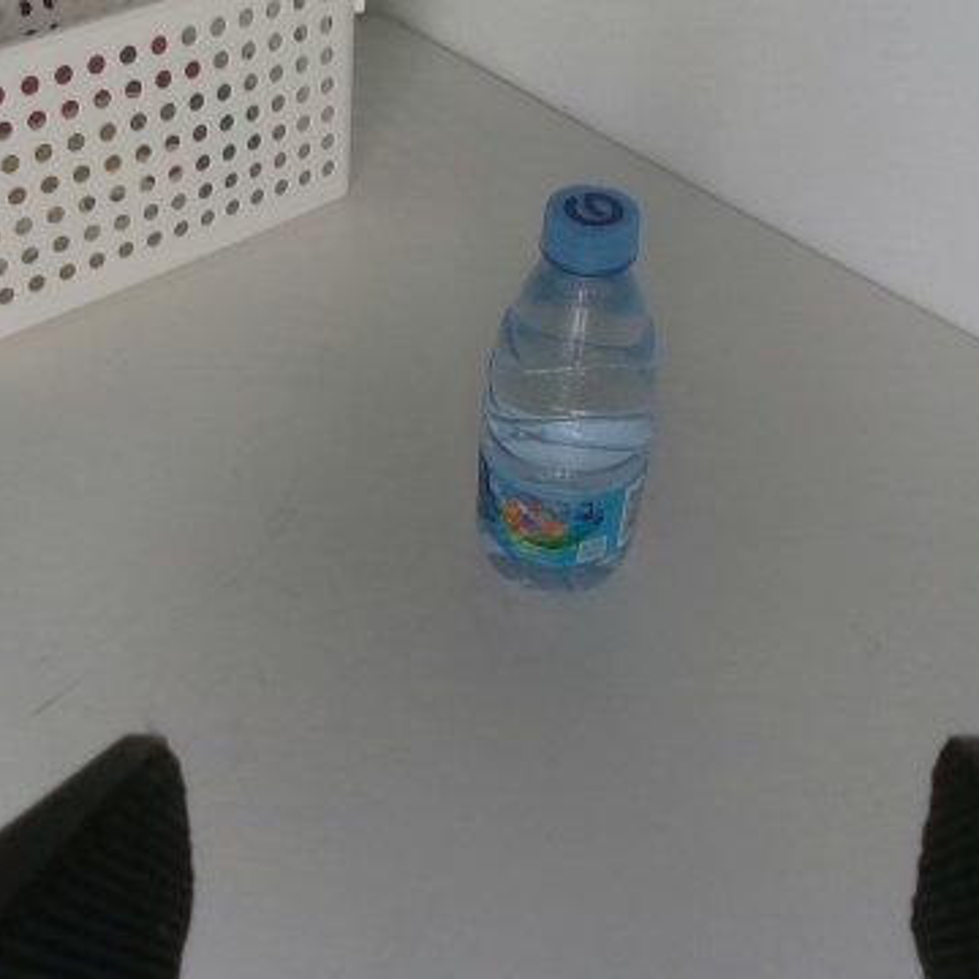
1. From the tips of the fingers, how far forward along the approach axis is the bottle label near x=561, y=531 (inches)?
It's 13.0 inches.
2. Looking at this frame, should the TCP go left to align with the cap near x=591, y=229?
Nope.
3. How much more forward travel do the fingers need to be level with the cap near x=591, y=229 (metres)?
Around 0.298 metres forward.
